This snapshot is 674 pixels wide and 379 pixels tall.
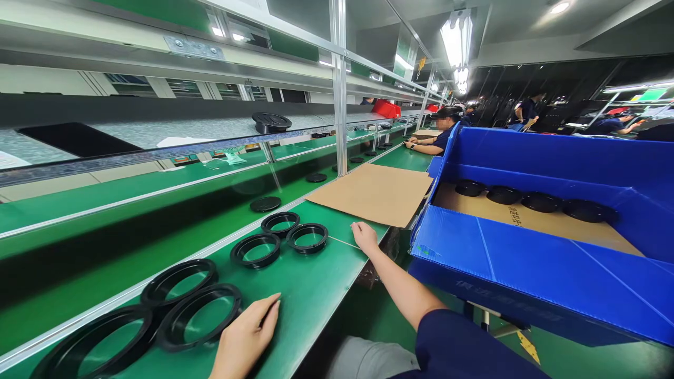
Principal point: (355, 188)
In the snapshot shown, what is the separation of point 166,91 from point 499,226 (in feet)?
10.578

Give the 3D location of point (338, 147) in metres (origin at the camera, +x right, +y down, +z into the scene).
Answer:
(-0.088, -0.282, 0.880)

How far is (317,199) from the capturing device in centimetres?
128.3

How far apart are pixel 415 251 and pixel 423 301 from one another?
0.650 ft

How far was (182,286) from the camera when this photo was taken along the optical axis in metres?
0.415

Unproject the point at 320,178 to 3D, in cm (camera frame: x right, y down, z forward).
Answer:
(-20.2, -6.8, 97.0)

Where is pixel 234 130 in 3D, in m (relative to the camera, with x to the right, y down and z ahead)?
(-0.385, -0.243, 0.533)

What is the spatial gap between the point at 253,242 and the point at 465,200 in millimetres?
819

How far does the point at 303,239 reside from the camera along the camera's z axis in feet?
1.830

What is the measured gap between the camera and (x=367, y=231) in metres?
0.501

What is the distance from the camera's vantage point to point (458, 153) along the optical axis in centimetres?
72.9

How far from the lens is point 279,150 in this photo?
3092mm

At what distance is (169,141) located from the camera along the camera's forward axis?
0.388 m

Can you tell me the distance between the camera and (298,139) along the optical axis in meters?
3.806

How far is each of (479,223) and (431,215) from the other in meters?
0.102

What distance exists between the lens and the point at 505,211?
647 mm
